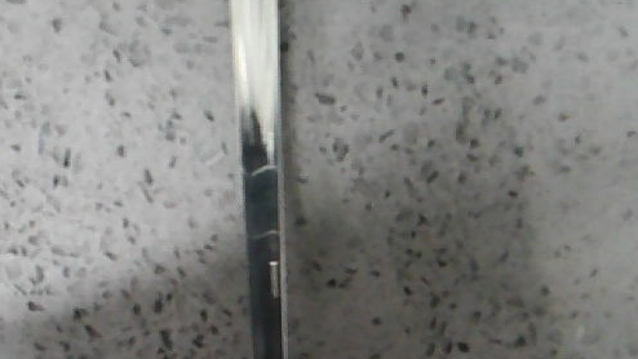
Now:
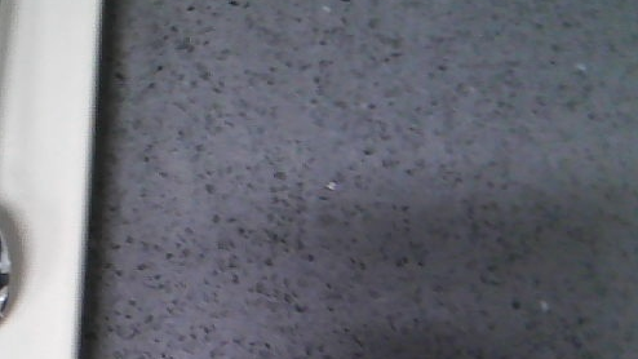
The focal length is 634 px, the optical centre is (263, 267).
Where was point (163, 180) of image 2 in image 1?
out of view
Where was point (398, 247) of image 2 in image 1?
out of view
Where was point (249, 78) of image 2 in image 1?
out of view
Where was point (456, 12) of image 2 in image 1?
out of view
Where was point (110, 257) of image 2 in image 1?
out of view
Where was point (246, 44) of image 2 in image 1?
out of view
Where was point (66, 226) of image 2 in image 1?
out of view
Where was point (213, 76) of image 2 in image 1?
out of view
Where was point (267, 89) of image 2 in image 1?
out of view
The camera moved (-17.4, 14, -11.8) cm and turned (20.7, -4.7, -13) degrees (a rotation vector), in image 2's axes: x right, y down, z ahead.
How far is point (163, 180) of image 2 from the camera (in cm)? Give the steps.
Match in image 1: out of view, so can't triangulate
Estimated depth ~ 22.3 cm
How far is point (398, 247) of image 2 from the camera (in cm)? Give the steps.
Match in image 1: out of view, so can't triangulate
Estimated depth ~ 21.5 cm
